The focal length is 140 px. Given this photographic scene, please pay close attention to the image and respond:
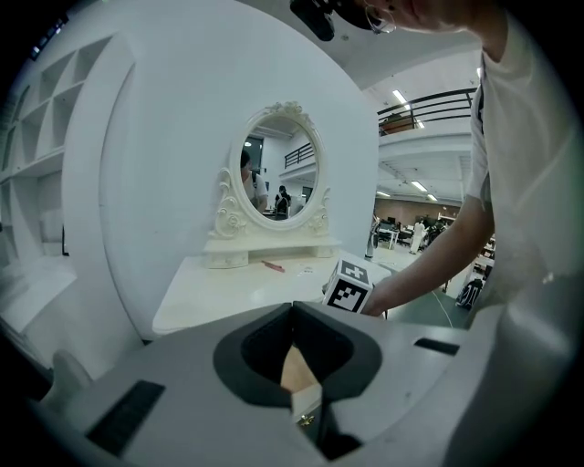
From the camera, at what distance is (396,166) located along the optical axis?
10.027 feet

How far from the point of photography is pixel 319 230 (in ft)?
2.834

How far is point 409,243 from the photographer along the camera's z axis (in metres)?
4.267

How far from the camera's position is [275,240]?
707 mm

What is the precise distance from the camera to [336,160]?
821mm

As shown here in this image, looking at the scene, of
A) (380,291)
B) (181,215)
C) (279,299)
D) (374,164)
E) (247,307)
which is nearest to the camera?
(380,291)

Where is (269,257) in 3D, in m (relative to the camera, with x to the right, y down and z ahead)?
(-0.110, 0.119, 0.721)

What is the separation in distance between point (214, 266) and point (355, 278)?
0.530 m

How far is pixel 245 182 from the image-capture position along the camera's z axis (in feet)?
2.076

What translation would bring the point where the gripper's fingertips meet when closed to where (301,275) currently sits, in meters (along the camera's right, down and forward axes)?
(0.038, 0.116, 0.450)

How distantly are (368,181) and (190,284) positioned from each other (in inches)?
51.69

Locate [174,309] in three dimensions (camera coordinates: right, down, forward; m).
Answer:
(-0.313, 0.202, 0.282)

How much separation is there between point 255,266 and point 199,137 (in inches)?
26.34

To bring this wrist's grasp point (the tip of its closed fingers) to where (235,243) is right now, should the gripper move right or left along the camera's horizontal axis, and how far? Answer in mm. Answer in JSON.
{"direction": "left", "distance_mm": 256}

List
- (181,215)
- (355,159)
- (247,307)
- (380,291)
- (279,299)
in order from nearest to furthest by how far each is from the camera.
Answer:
(380,291) → (247,307) → (279,299) → (181,215) → (355,159)

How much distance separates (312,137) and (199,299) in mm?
931

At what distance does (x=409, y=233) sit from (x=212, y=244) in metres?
5.952

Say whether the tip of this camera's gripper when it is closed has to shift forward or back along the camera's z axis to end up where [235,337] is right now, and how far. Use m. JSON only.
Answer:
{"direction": "back", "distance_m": 0.051}

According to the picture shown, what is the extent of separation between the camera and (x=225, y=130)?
1.765ft

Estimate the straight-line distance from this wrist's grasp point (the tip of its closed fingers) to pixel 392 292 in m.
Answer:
0.211

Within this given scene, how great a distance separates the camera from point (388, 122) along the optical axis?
2.274 meters

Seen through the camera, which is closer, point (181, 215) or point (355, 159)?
point (181, 215)

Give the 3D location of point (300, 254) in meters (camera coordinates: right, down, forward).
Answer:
(0.060, 0.112, 0.808)

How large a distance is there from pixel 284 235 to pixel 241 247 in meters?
0.264

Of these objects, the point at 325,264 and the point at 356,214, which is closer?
the point at 325,264

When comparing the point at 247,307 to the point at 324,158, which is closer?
the point at 247,307

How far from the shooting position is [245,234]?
0.670 metres
